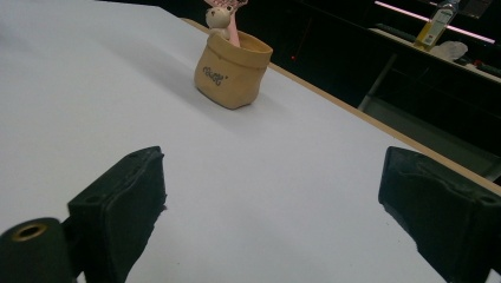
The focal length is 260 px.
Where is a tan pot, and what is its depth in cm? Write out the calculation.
Position in the image: (232, 66)
Edge pixels: (200, 56), (260, 80)
Size in pixels = sqrt((260 - 200)^2 + (80 - 56)^2) = 65 px
True size ≈ 7.8 cm
Depth = focal length * true size / size in pixels = 260 * 7.8 / 65 = 31.2 cm
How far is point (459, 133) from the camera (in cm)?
143.9
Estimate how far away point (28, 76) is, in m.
0.25
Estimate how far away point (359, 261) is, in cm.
19.3
